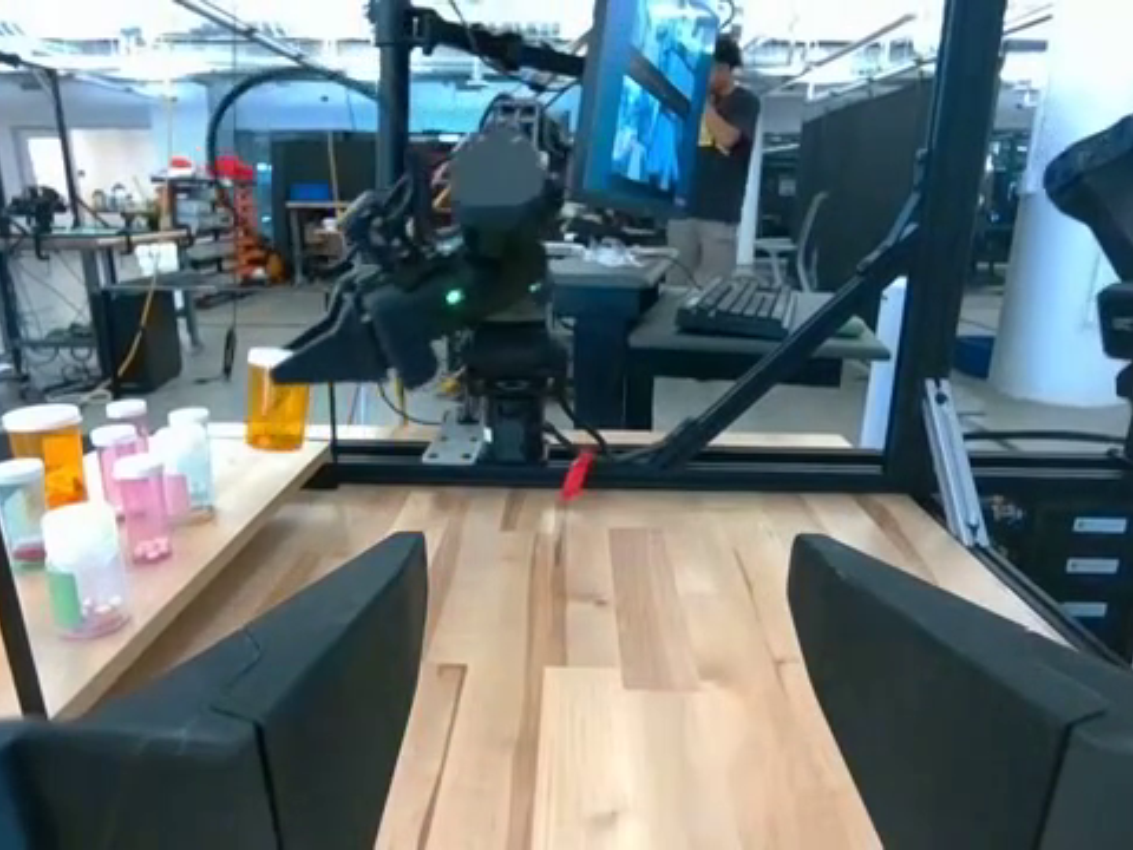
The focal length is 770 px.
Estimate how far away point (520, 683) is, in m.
0.426
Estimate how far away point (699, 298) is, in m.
1.202
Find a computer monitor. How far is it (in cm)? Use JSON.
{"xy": [647, 62], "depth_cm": 110.6}
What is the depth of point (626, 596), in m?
0.520
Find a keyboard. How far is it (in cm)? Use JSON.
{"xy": [742, 305], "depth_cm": 117.4}
